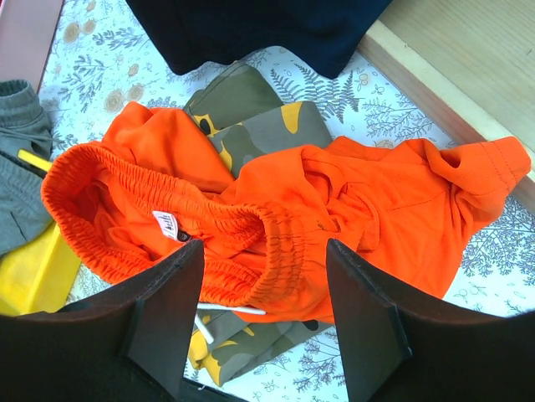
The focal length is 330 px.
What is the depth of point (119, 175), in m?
0.319
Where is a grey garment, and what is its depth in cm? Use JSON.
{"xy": [25, 123], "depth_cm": 48.5}
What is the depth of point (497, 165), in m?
0.227
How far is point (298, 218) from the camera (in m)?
0.242
